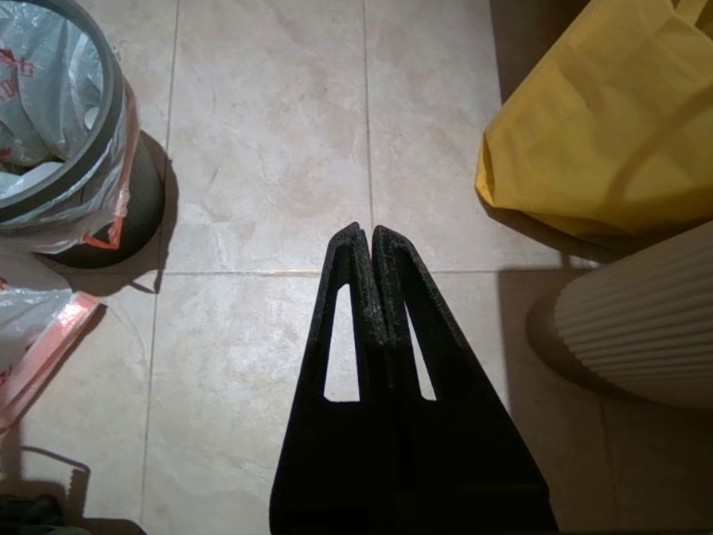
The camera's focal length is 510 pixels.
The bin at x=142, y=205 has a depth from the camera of 63.6 centimetres.
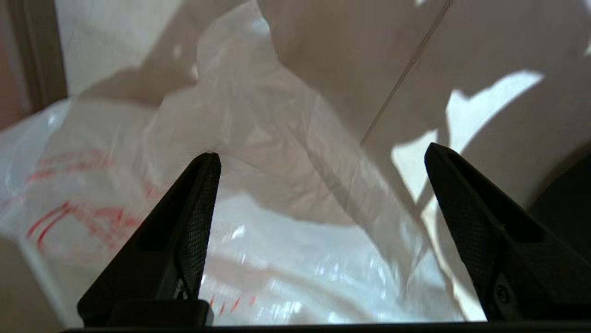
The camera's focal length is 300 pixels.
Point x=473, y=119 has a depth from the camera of 21.9 centimetres.
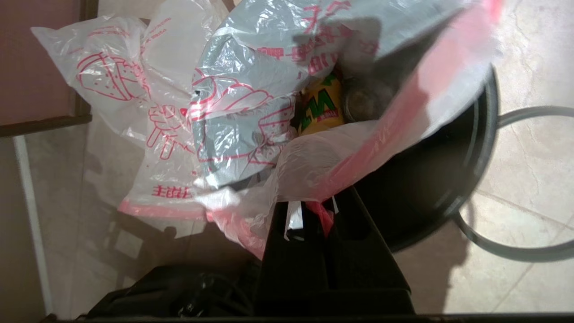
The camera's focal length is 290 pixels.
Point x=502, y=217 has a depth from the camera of 48.3 centimetres.
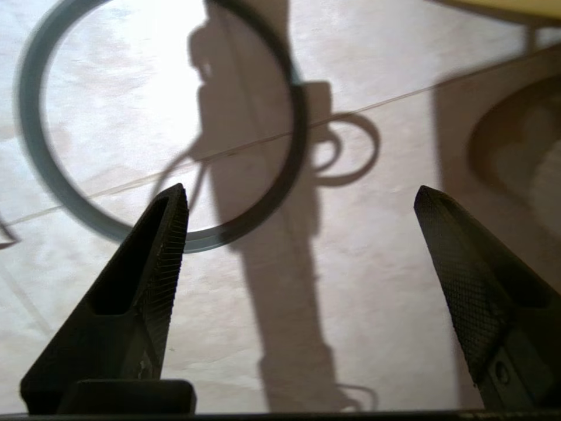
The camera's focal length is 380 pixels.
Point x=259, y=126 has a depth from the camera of 37.0 centimetres.
